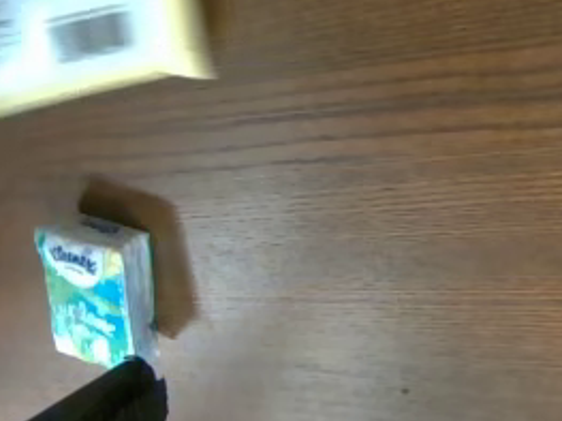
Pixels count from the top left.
* **the surface at [285, 315] camera range:** 341mm
* **lens-to-surface at [473, 67] distance:** 228mm
* **the surface at [556, 242] depth:** 241mm
* **more distant: the surface at [148, 135] or the surface at [387, 172]:** The surface at [148, 135]
* **closer: the surface at [197, 255] or the surface at [308, 137]:** The surface at [308, 137]
